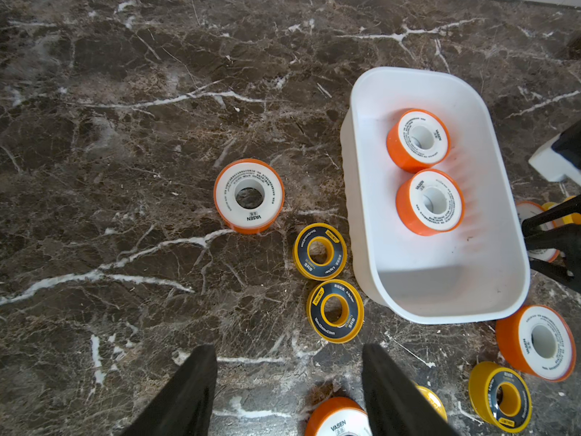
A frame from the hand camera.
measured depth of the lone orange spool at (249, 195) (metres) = 0.273
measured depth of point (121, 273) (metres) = 0.233
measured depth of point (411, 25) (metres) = 0.385
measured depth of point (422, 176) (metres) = 0.285
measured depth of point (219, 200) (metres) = 0.242
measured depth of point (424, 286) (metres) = 0.278
